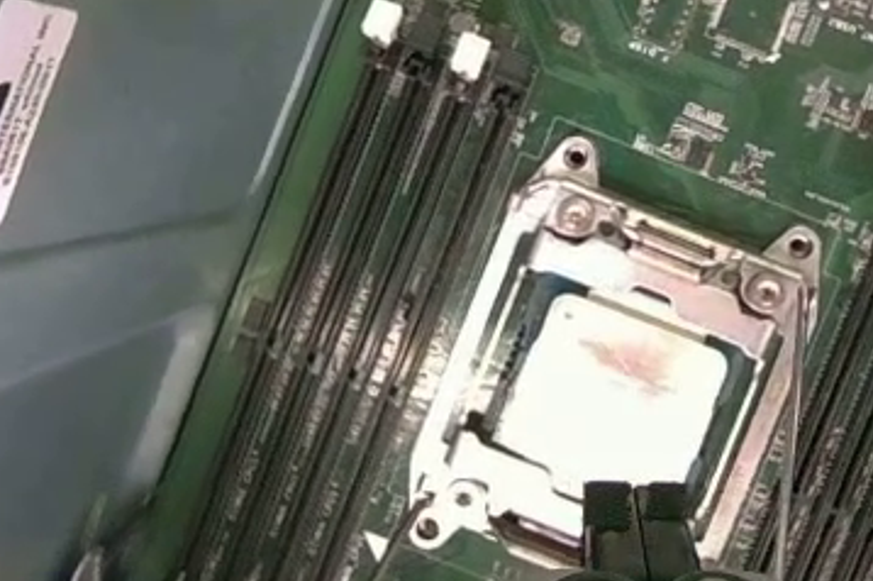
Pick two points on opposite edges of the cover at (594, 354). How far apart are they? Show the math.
Real size ≈ 8.0 cm
Endpoints: (457, 339), (801, 379)
Apparent size = √((801 − 457)² + (379 − 339)²) = 346 px
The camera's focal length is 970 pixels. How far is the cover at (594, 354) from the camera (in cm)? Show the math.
Depth = focal length × real size / apparent size = 970 × 8.0 / 346 = 22.4 cm
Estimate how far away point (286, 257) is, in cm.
22.6
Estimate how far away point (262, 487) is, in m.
0.226
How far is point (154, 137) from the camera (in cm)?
16.0
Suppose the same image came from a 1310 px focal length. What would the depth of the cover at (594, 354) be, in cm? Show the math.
Depth = focal length × real size / apparent size = 1310 × 8.0 / 346 = 30.3 cm
